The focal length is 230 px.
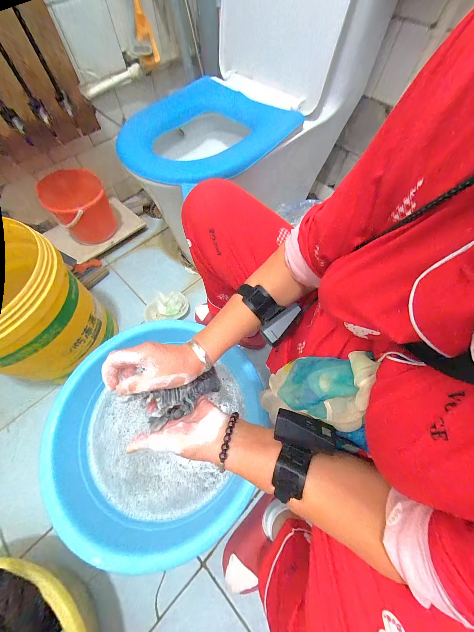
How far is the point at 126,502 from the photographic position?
47.4 centimetres

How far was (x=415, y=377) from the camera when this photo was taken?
0.611ft

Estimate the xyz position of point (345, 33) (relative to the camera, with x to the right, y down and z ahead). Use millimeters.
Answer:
(233, -608, 487)

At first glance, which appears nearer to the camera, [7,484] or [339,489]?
[339,489]

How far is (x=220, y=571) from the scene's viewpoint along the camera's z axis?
50.0 cm

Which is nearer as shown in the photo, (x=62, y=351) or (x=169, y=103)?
(x=62, y=351)

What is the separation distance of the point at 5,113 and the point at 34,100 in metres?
0.08

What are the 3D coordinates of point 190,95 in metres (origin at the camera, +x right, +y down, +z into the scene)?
(-0.128, -0.609, 0.624)

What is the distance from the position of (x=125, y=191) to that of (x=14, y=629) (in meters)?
1.25

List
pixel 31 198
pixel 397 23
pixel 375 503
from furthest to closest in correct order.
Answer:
pixel 31 198
pixel 397 23
pixel 375 503

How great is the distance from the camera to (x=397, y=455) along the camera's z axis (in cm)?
18.6

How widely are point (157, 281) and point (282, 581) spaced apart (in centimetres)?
81.9

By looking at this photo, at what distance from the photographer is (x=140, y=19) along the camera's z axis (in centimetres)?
64.6

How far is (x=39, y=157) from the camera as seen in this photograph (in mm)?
688

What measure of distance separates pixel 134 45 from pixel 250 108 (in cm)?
45.2

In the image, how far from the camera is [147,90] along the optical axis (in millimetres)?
823

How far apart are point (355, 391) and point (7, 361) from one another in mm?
622

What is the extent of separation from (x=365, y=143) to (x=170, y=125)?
68.5cm

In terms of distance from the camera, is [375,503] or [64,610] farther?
[64,610]

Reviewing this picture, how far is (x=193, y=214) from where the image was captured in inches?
14.56

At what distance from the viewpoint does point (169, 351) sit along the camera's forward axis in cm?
30.4

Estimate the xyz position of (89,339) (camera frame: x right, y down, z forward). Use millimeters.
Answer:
(-385, 60, 588)

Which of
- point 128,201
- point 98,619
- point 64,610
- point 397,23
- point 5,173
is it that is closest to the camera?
point 64,610
